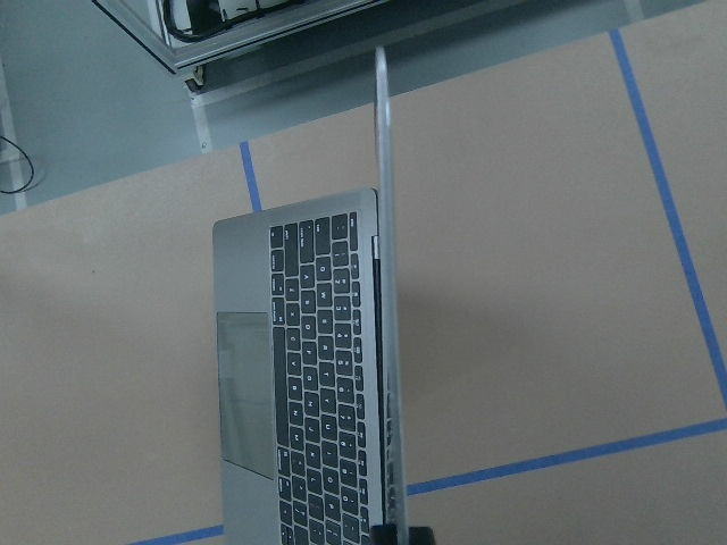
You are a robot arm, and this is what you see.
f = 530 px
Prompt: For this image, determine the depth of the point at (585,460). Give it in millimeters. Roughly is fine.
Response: 497 mm

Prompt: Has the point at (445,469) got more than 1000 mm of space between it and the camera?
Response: nope

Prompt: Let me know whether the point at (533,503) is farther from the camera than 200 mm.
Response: yep

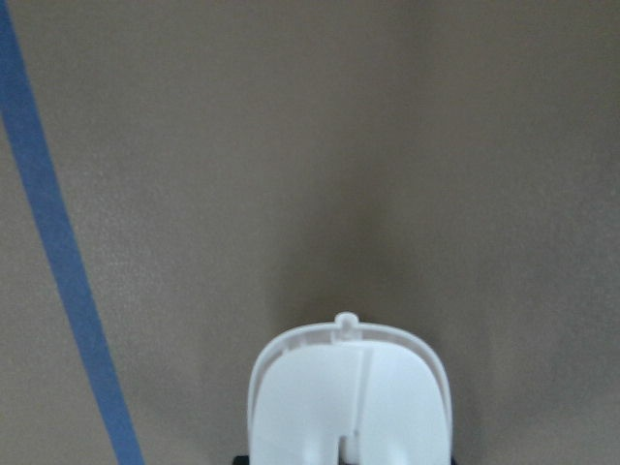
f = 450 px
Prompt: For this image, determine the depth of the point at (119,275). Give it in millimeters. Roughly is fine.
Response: 137 mm

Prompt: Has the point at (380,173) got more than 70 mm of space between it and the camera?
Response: yep

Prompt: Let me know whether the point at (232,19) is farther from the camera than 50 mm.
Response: yep

